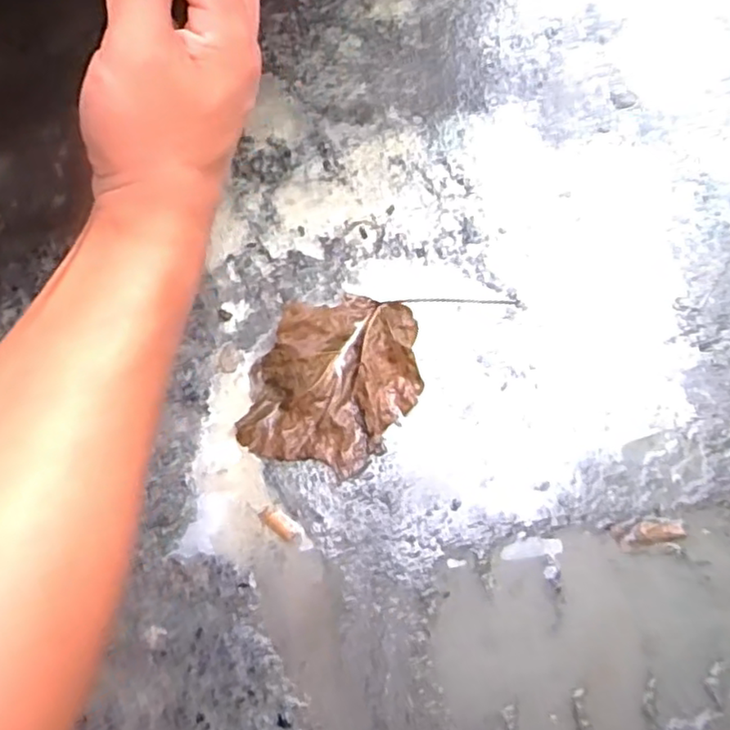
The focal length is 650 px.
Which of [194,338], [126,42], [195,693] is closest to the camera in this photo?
[126,42]

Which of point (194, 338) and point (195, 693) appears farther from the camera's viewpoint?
point (194, 338)

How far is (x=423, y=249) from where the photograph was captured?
585 mm

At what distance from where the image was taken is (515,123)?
0.618 meters

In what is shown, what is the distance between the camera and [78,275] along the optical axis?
0.251 meters

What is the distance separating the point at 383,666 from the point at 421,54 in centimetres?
55.0

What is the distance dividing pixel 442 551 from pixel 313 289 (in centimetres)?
24.6

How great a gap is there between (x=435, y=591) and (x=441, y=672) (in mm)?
58

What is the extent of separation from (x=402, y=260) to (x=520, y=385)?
15.1 cm

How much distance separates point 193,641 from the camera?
502mm

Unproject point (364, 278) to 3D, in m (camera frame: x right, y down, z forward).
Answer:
(0.000, -0.076, 0.578)

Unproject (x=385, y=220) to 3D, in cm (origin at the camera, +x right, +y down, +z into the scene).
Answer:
(1.9, -13.1, 59.1)

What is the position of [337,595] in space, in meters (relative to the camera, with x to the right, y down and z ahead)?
(-0.021, 0.181, 0.512)

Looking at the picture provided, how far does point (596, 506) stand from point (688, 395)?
0.126 metres

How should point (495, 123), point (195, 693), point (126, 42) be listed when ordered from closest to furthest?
point (126, 42) → point (195, 693) → point (495, 123)

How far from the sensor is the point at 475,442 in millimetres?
537

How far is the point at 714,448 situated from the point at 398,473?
0.845 ft

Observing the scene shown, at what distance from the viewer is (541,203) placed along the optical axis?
1.955ft

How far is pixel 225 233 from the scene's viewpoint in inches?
23.46

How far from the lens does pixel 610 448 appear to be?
0.536 m

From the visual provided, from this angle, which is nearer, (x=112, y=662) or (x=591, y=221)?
(x=112, y=662)

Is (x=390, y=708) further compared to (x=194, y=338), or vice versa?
(x=194, y=338)

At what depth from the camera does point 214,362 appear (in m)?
0.560
